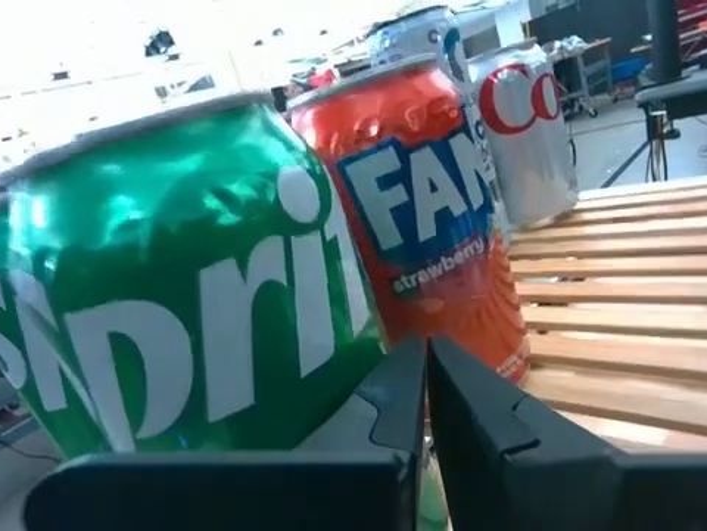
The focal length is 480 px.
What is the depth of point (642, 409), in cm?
15.2
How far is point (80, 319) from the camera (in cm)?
8.1
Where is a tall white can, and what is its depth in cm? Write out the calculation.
Location: (513, 73)
Edge pixels: (505, 48), (552, 220)
Apparent size = √((552 - 505)² + (220 - 48)²) = 178 px
True size ≈ 11.9 cm
Depth = focal length · true size / apparent size = 480 · 11.9 / 178 = 32.1 cm
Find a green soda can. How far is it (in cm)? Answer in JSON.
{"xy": [192, 295], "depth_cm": 8.1}
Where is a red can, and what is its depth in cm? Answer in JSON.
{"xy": [382, 124], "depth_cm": 13.7}
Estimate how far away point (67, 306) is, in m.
0.080
